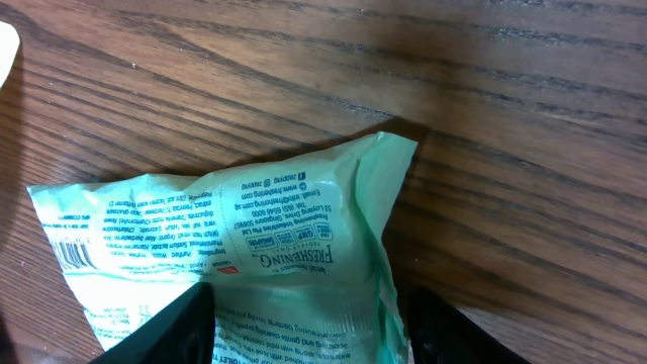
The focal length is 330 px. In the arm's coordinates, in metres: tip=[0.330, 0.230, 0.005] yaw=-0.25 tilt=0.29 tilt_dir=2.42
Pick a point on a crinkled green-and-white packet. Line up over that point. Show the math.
Crinkled green-and-white packet: at (266, 229)
Spot straight below the gripper: (319, 300)
Error right in the picture ≈ -0.012 m
Error up in the picture ≈ 0.025 m
Picture right, in the arm's axes = (cos(yaw), sin(yaw)) = (cos(-0.25), sin(-0.25)) = (0.969, -0.247)
Picture up, in the arm's axes = (-sin(yaw), cos(yaw)) = (0.247, 0.969)
Move = error right * picture right + error up * picture up = -0.012 * (0.969, -0.247) + 0.025 * (0.247, 0.969) = (-0.005, 0.027) m
Goal = tip + move = (0.330, 0.230) + (-0.005, 0.027) = (0.325, 0.257) m
Length of the move = sqrt((-0.005)^2 + 0.027^2) = 0.027 m
Lined up to begin with (within 0.02 m)? 0.027 >= 0.02, so no
